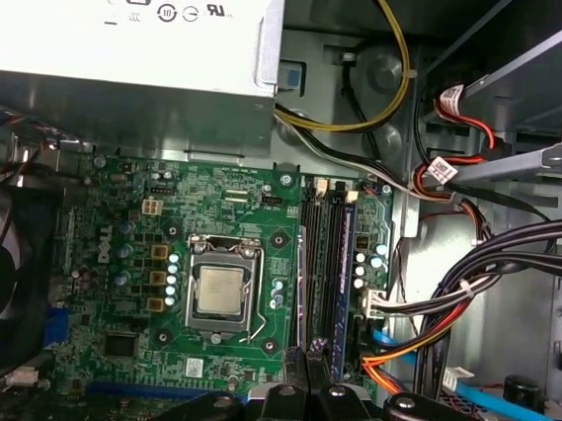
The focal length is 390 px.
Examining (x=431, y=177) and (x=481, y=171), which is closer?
(x=481, y=171)

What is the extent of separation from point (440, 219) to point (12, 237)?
28.1 cm

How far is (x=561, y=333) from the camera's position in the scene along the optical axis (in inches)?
12.02

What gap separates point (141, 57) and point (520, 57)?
0.17m

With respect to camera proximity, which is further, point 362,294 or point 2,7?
point 362,294

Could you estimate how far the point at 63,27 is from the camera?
135mm

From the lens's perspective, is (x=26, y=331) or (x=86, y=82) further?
(x=26, y=331)

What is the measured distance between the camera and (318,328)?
0.896 feet

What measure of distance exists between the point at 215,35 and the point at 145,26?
0.081 feet

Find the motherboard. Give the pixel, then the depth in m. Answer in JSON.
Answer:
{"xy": [213, 265], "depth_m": 0.271}

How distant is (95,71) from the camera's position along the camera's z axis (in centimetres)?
13.6

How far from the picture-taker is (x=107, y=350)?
0.27 meters

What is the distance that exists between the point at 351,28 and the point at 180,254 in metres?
0.20

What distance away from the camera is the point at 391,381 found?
24.3 centimetres

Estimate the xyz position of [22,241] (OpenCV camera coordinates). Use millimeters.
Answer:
(-139, 17, 208)

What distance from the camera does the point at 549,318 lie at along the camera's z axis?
0.31 meters

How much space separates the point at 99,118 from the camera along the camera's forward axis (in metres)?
0.20

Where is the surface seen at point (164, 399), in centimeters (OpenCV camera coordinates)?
(-7.8, 12.7, 26.1)
